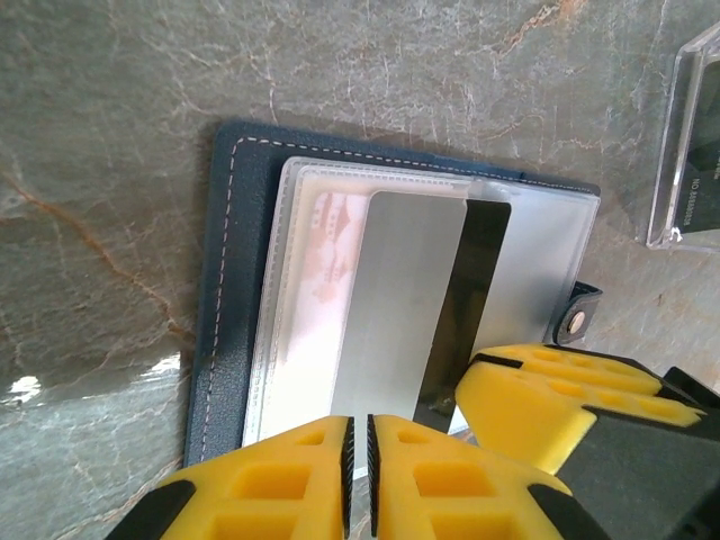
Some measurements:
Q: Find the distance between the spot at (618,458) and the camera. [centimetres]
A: The depth is 11.3 centimetres.
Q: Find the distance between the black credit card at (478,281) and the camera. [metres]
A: It's about 0.142 metres away.
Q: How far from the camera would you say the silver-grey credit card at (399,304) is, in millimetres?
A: I'd say 124 millimetres.
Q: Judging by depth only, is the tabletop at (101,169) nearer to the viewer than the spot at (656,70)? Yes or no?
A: Yes.
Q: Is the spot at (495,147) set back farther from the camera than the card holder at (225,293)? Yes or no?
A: Yes.
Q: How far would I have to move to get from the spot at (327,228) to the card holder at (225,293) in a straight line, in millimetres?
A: Looks like 27 millimetres.
